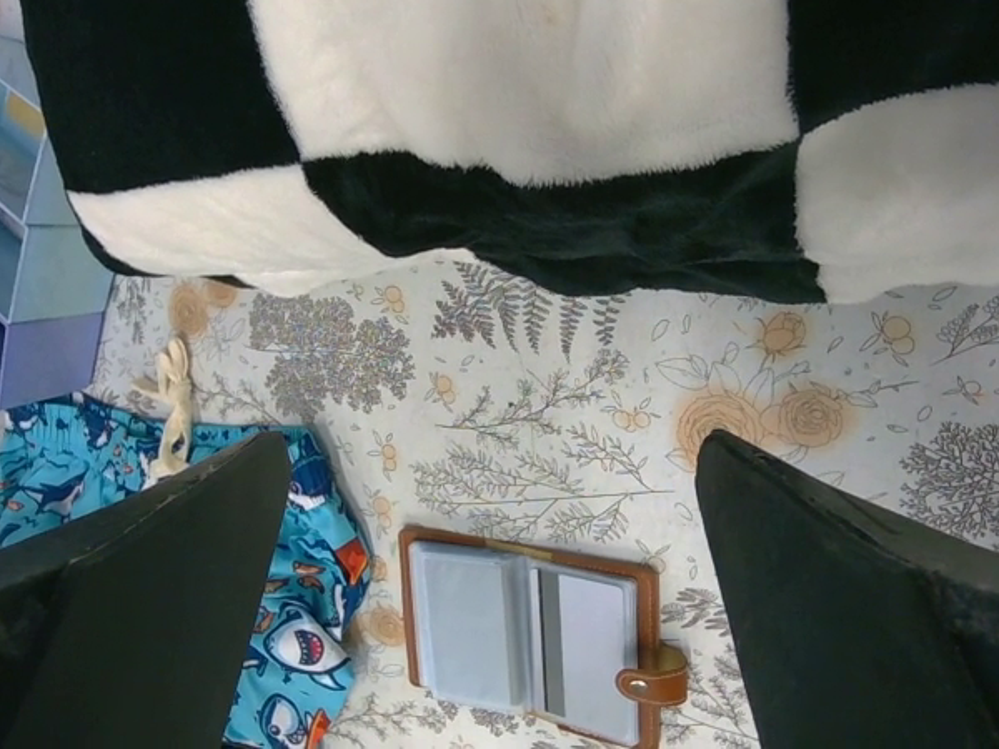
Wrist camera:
How far away along the pointing direction is the grey card strip from the gripper fingertips?
Answer:
Approximately 4.9 centimeters.
Which way is the grey card strip from the fingertips, left or right, and how far?
Answer:
Right by 3.3 centimeters.
